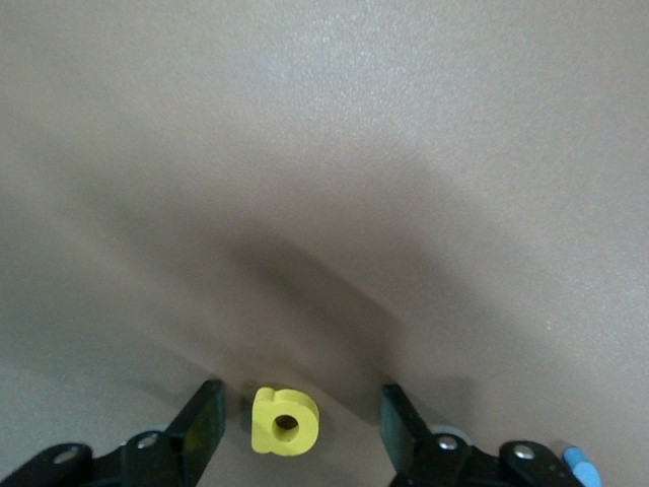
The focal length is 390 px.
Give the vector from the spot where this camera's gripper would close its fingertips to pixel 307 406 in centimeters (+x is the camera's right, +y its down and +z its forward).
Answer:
(0.3, -0.4, -2.0)

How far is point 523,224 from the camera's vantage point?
5.13 inches

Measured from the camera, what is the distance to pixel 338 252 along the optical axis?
13.5cm

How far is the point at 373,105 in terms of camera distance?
122 mm

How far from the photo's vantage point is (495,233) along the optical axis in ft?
0.430

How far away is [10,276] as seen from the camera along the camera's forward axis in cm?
14.1

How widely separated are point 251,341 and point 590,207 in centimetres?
12.5

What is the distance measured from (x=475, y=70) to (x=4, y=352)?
0.195 meters

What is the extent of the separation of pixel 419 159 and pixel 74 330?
5.46 inches

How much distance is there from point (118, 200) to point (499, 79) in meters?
0.129

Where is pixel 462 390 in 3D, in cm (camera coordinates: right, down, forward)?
(5.1, 5.3, 14.7)

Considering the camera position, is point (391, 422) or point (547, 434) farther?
point (547, 434)

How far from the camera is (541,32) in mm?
115

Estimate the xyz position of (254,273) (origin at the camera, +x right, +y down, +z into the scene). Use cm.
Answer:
(-2.6, 0.9, 13.8)

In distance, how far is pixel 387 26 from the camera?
116mm

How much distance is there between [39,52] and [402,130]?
0.116m

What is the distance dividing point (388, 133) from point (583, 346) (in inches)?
4.08

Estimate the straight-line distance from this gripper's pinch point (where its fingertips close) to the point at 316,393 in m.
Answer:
0.018

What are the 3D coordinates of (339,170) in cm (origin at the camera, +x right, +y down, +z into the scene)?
(0.4, -2.5, 12.8)

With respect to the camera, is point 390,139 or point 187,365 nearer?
point 390,139

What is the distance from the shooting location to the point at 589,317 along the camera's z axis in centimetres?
13.8

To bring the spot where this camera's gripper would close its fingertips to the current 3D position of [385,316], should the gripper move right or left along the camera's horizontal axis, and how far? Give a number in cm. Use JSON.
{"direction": "right", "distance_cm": 3.1}

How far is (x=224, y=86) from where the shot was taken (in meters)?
0.122

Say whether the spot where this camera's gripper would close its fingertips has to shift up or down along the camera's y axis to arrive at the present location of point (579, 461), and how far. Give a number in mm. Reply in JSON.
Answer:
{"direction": "down", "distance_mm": 19}

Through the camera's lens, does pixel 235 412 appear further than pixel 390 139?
Yes
